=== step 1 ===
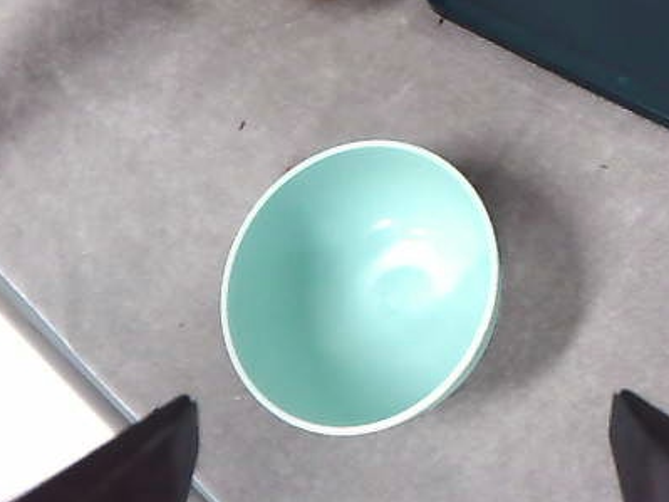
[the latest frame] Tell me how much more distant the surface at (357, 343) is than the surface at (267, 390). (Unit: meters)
Just about 0.048 m.

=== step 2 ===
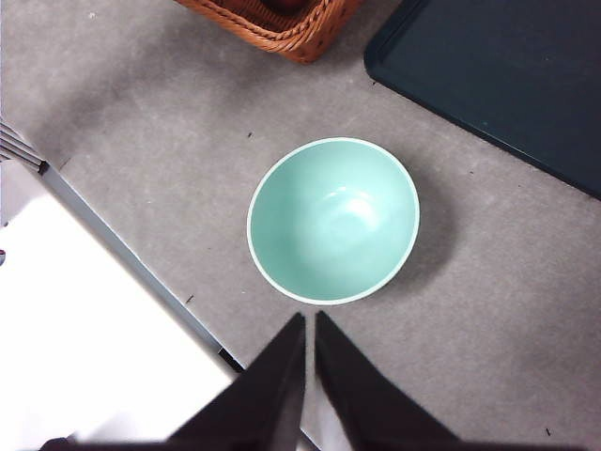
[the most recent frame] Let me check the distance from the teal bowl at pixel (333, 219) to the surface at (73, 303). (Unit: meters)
Roughly 0.254 m in a straight line.

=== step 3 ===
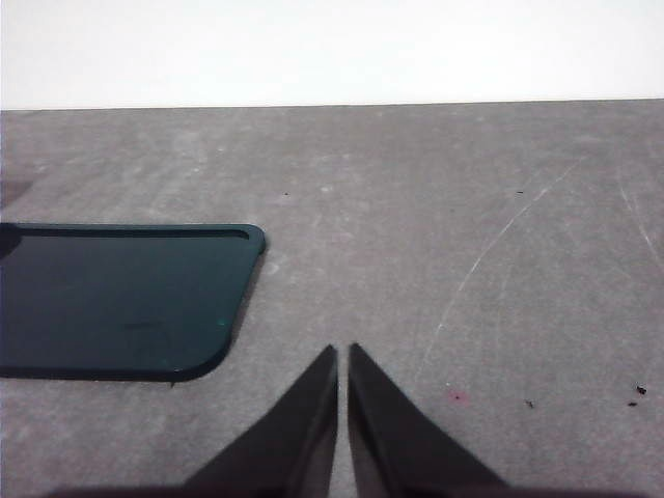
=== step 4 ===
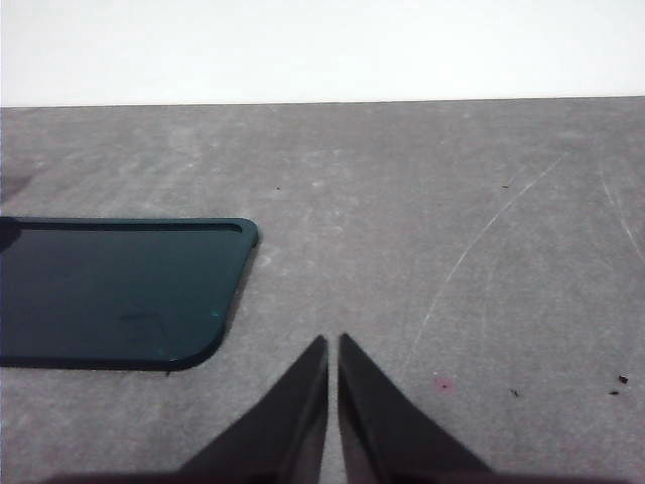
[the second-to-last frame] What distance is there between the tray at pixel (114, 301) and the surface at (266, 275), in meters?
It's about 0.105 m.

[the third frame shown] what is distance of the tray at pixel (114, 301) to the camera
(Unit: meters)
It's roughly 0.325 m from the lens.

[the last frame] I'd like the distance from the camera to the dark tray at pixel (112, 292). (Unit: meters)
I'd say 0.325 m.

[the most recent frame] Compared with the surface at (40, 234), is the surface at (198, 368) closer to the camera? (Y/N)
Y

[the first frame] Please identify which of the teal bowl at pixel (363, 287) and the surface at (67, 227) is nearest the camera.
The teal bowl at pixel (363, 287) is closest.

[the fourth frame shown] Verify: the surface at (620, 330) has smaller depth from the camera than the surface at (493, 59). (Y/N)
Y

